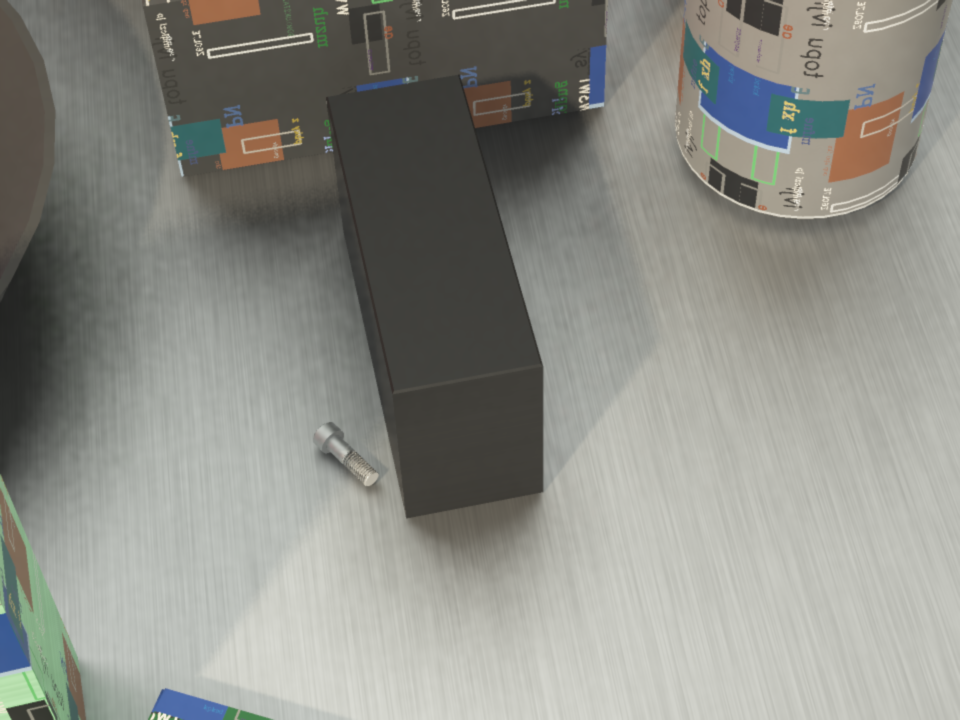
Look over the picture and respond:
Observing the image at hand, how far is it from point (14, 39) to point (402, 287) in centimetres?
16.1

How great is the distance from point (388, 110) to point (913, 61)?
144 mm

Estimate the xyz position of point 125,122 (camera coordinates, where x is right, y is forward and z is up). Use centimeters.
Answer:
(-11.1, 59.1, 7.4)

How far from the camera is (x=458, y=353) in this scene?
18.17 inches

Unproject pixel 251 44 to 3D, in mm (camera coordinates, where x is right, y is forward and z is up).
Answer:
(-65, 539, 90)

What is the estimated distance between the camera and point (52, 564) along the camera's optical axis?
49.6cm

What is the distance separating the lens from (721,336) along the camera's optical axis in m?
0.535

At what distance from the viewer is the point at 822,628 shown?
479 mm

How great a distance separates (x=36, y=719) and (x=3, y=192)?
0.198 m

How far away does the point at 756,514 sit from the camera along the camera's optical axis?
50.0cm

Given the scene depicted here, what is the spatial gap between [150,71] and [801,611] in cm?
27.4

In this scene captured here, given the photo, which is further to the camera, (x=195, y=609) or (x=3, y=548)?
(x=195, y=609)

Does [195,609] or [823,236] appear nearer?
[195,609]

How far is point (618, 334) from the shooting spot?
0.537 m

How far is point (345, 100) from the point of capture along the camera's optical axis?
0.514 metres

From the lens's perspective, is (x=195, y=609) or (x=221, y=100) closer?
(x=195, y=609)

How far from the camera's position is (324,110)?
56.6cm
